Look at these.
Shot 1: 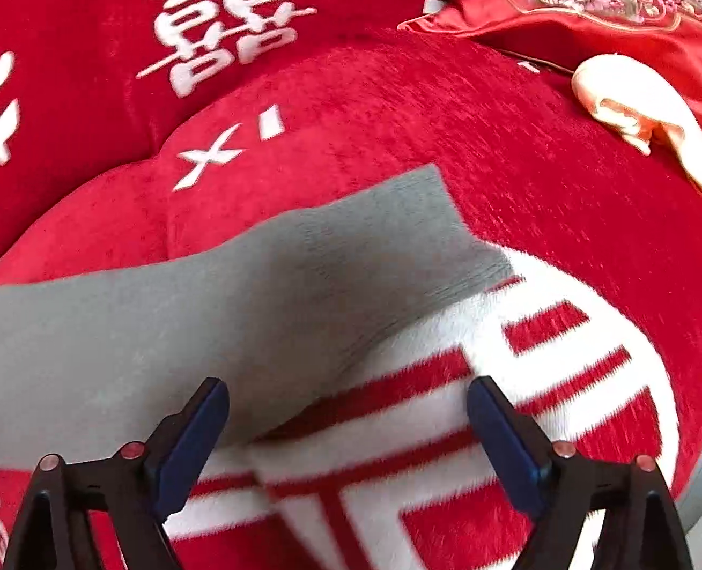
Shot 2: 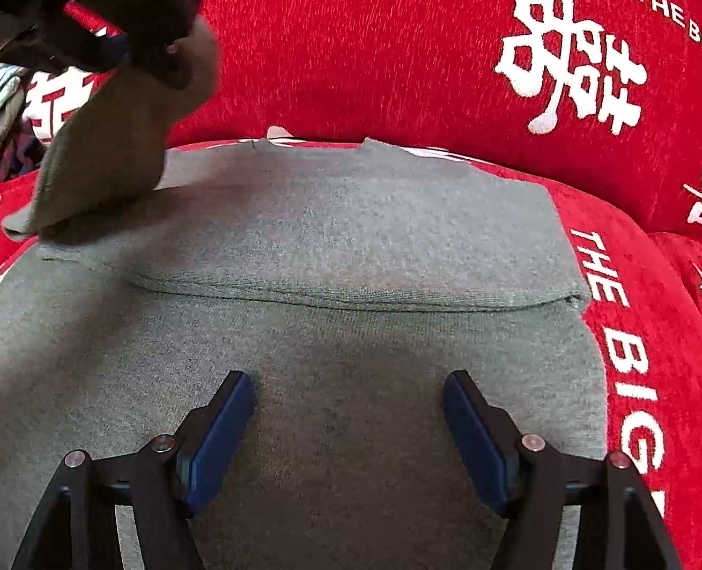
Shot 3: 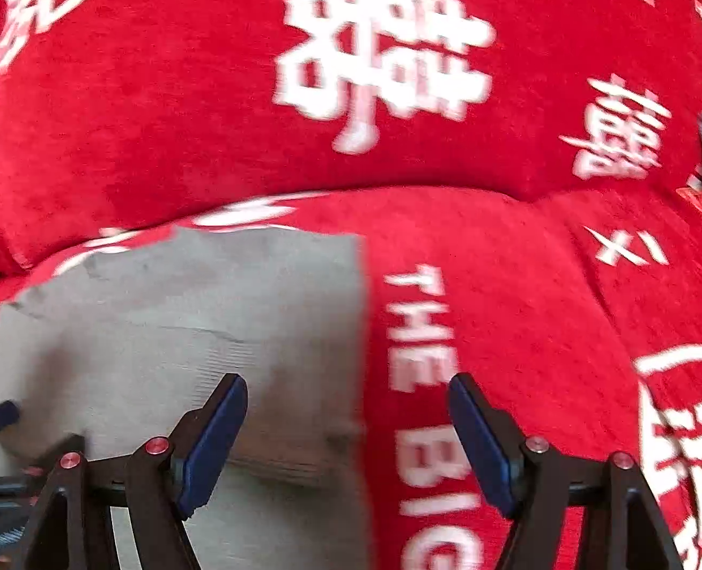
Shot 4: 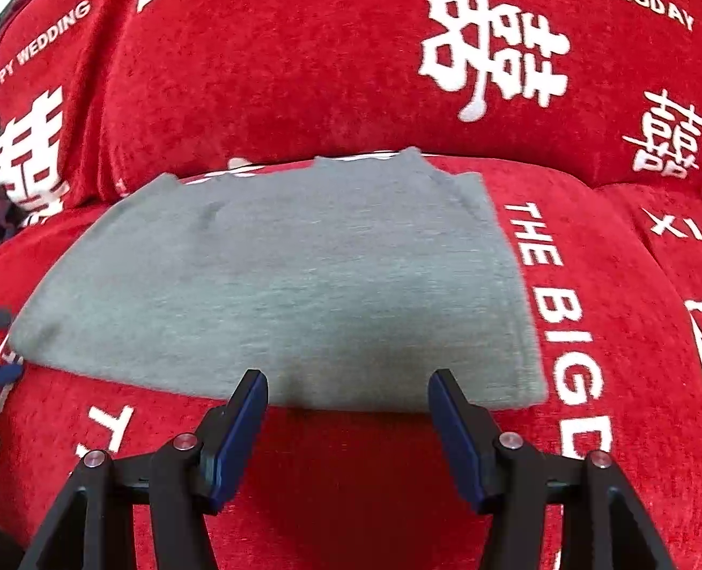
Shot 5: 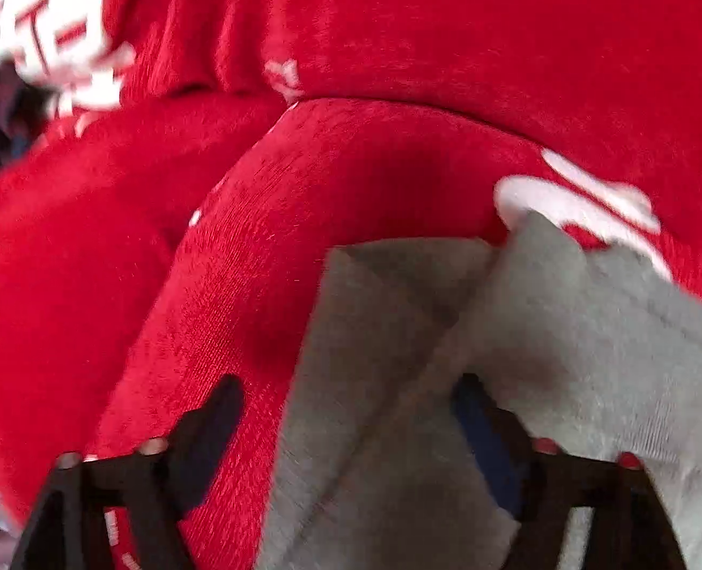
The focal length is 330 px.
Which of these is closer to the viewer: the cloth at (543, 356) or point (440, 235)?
the cloth at (543, 356)
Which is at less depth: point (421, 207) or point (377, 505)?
point (377, 505)
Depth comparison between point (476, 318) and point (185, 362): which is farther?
point (185, 362)
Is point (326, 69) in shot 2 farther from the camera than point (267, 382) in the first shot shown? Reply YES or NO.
YES
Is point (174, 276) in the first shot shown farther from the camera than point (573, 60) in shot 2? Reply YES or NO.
NO
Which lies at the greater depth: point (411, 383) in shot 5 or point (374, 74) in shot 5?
point (374, 74) in shot 5
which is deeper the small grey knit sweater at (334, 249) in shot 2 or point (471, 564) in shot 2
the small grey knit sweater at (334, 249) in shot 2
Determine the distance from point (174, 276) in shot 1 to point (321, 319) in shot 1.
0.096 metres
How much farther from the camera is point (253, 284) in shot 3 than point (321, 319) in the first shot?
0.091 metres
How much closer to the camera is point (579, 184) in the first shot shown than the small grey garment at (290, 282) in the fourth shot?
0.064 metres
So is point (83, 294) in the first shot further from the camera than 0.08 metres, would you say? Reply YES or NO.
YES
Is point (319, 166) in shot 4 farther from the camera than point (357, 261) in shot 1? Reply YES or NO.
YES
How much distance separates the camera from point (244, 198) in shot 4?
0.307 metres
